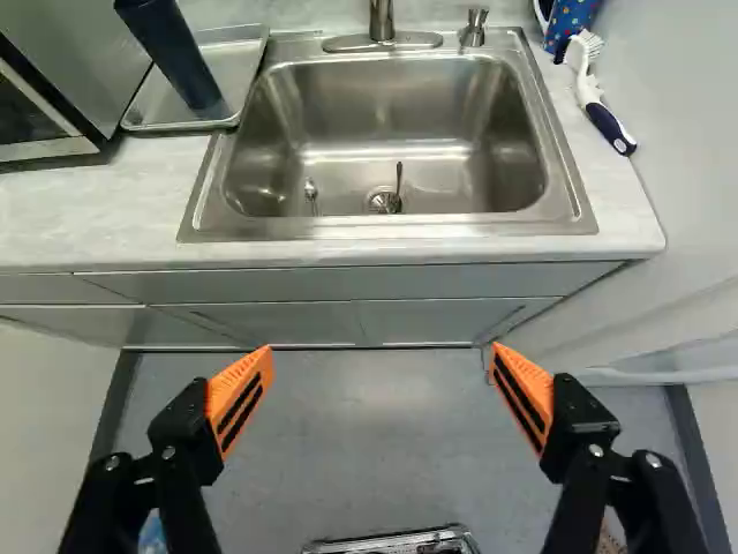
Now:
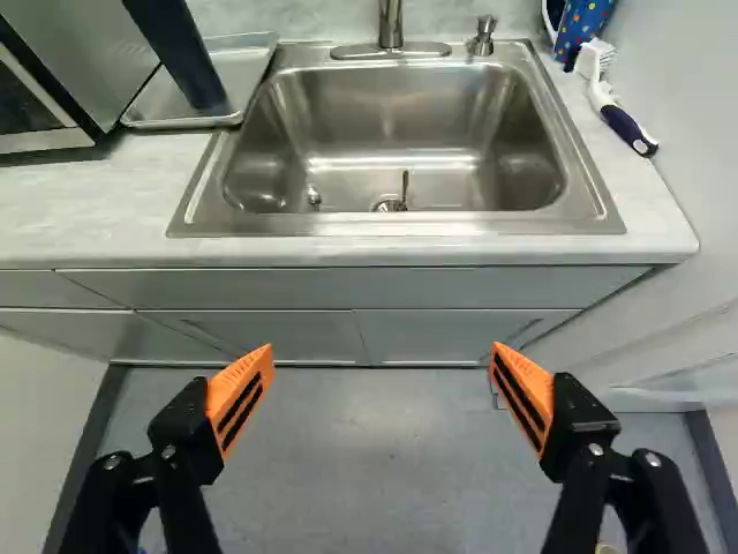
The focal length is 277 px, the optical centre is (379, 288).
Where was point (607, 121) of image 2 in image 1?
[590, 118]
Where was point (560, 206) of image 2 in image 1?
[541, 206]
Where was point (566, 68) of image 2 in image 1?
[556, 60]
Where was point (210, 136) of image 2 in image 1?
[209, 138]
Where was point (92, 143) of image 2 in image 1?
[96, 150]
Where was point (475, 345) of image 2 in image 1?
[467, 328]
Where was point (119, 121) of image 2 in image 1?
[119, 126]
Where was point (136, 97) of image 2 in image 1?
[134, 98]
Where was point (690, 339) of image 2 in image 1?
[653, 328]
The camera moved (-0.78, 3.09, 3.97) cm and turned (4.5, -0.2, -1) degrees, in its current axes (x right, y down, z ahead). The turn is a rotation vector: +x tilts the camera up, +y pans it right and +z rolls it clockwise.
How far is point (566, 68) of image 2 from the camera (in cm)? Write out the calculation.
Same point in image 1: (556, 60)
Lens distortion: small
Without the rotation = (556, 60) rotated by (-4.5, 0.2, 1) degrees = (551, 97)
Parallax in y = 97 - 68 = 29 px
Pixels from centre = 97 - 288 = -191 px
Depth = (focal length * move down - pixels from centre * move ahead) / parallax = (277 * 3.09 - (-191) * 3.97) / 29 = (855.93 - (-758.27)) / 29 = 1614.2 / 29 = 55.7 cm
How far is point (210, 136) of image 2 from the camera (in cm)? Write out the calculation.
Same point in image 1: (209, 138)
Lens distortion: small
Without the rotation = (209, 138) rotated by (-4.5, 0.2, 1) degrees = (219, 163)
Parallax in y = 163 - 136 = 27 px
Pixels from centre = 163 - 288 = -125 px
Depth = (focal length * move down - pixels from centre * move ahead) / parallax = (277 * 3.09 - (-125) * 3.97) / 27 = (855.93 - (-496.25)) / 27 = 1352.18 / 27 = 50.1 cm
